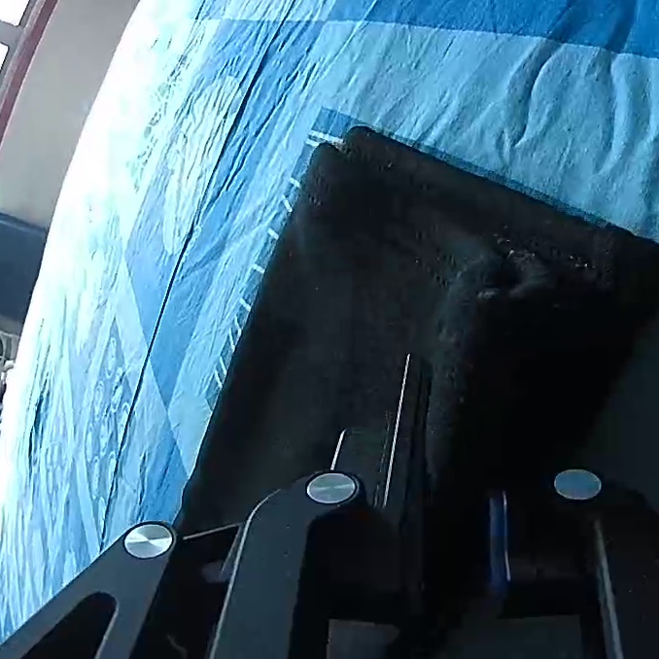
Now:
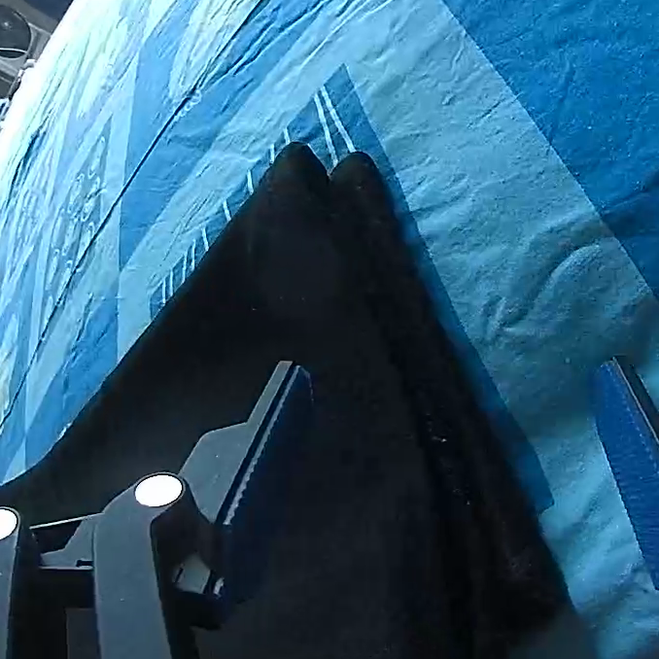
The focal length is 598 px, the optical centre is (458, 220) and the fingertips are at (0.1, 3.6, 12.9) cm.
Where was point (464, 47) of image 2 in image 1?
[411, 33]
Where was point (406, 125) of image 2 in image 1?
[389, 101]
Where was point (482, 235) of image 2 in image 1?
[474, 109]
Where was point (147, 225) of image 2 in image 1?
[182, 351]
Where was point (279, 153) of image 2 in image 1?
[294, 186]
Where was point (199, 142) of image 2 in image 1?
[212, 254]
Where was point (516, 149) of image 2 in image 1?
[475, 51]
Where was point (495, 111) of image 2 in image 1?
[451, 46]
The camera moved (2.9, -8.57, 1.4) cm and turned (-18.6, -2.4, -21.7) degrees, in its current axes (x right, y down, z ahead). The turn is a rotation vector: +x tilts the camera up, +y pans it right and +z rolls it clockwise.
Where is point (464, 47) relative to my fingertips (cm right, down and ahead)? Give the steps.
Match in image 1: (411, 33)
Lens distortion: small
Corrected for the turn = (411, 33) rotated by (18.6, 2.4, 21.7) degrees = (556, -209)
Shift in y = -209 - 47 = -256 px
Pixels from centre = -209 - 220 = -429 px
Depth = (focal length * move down - pixels from centre * move ahead) / shift = (598 * (-8.57) - (-429) * 1.4) / (-256) = (-5124.86 - (-600.6)) / (-256) = -4524.26 / (-256) = 17.7 cm
Right of the camera ~ 0.2 cm
Down from the camera ~ -5.3 cm
From the fingertips = (right, down, depth) - fingertips = (0.2, -5.3, 17.7) - (0.1, 3.6, 12.9) = (0.1, -8.9, 4.8) cm
Is that point where the fingertips would close? no
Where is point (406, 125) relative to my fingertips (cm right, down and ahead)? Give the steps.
Match in image 1: (389, 101)
Lens distortion: small
Corrected for the turn = (389, 101) rotated by (18.6, 2.4, 21.7) degrees = (501, -133)
Shift in y = -133 - 125 = -258 px
Pixels from centre = -133 - 220 = -353 px
Depth = (focal length * move down - pixels from centre * move ahead) / shift = (598 * (-8.57) - (-353) * 1.4) / (-258) = (-5124.86 - (-494.2)) / (-258) = -4630.66 / (-258) = 17.9 cm
Right of the camera = (x - centre x) * depth / focal length = (406 - 458) * 17.9 / 598 = -1.6 cm
Down from the camera = (y - centre y) * depth / focal length = (125 - 220) * 17.9 / 598 = -2.8 cm
From the fingertips = (right, down, depth) - fingertips = (-1.6, -2.8, 17.9) - (0.1, 3.6, 12.9) = (-1.7, -6.4, 5.0) cm
Is that point where the fingertips would close? no
